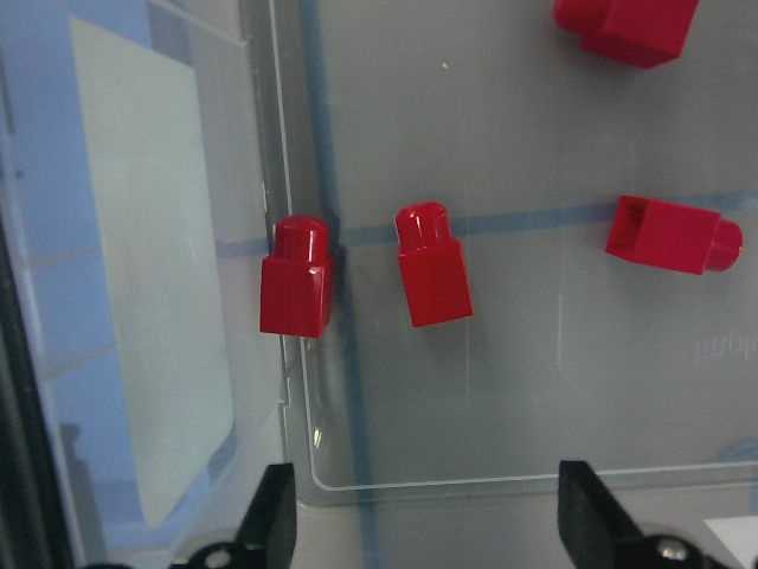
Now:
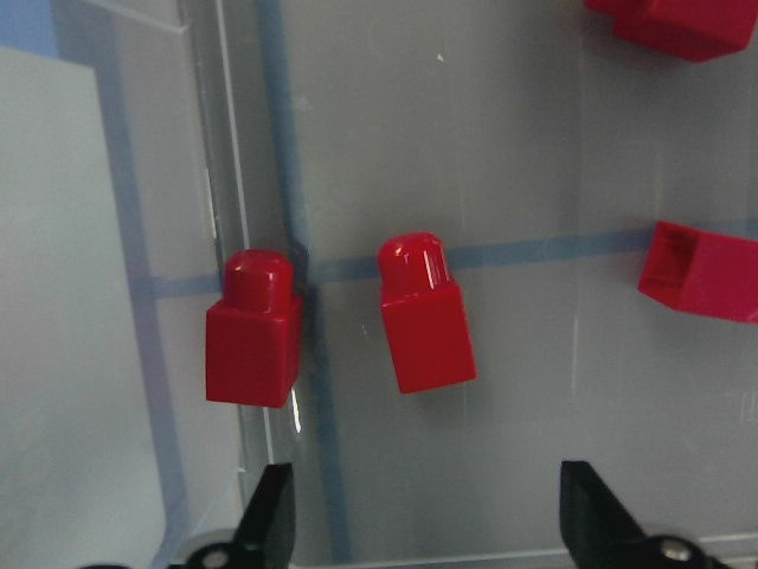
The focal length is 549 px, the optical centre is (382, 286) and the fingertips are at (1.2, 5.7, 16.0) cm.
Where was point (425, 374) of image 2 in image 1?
[432, 311]
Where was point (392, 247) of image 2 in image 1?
[407, 212]
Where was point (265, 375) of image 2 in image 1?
[306, 312]
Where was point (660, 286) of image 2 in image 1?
[623, 248]
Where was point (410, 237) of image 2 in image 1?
[421, 205]
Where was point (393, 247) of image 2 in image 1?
[408, 212]
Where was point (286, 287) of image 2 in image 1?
[323, 243]
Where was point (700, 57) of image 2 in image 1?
[648, 65]
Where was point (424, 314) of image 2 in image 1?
[432, 263]
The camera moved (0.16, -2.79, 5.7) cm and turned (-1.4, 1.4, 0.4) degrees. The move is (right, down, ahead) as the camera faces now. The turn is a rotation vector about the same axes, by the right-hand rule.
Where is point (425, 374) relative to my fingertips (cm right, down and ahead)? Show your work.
In image 1: (432, 311)
Lens distortion: small
With the camera's turn undone = (432, 311) rotated by (1.4, -1.4, -0.4) degrees = (419, 297)
Disparity in y = 297 - 374 = -77 px
Pixels from centre = 297 - 286 = 11 px
Depth = (focal length · move down - pixels from centre · move ahead) / disparity = (549 · (-2.79) - 11 · 5.7) / (-77) = (-1531.71 - 62.7) / (-77) = -1594.41 / (-77) = 20.7 cm
Right of the camera = (x - centre x) · depth / focal length = (425 - 382) · 20.7 / 549 = 1.6 cm
Down from the camera = (y - centre y) · depth / focal length = (374 - 286) · 20.7 / 549 = 3.3 cm
From the fingertips = (right, down, depth) - fingertips = (1.6, 3.3, 20.7) - (1.2, 5.7, 16.0) = (0.4, -2.4, 4.7) cm
If I closed now, would that point be between the fingertips? no
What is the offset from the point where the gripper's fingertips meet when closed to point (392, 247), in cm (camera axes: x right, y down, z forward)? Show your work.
In image 1: (407, 212)
Lens distortion: small
With the camera's turn undone = (407, 212) rotated by (1.4, -1.4, -0.4) degrees = (393, 198)
Disparity in y = 198 - 247 = -49 px
Pixels from centre = 198 - 286 = -88 px
Depth = (focal length · move down - pixels from centre · move ahead) / disparity = (549 · (-2.79) - (-88) · 5.7) / (-49) = (-1531.71 - (-501.6)) / (-49) = -1030.11 / (-49) = 21.0 cm
Right of the camera = (x - centre x) · depth / focal length = (392 - 382) · 21.0 / 549 = 0.4 cm
Down from the camera = (y - centre y) · depth / focal length = (247 - 286) · 21.0 / 549 = -1.5 cm
From the fingertips = (right, down, depth) - fingertips = (0.4, -1.5, 21.0) - (1.2, 5.7, 16.0) = (-0.8, -7.2, 5.0) cm
If I closed now, would that point be between the fingertips? no
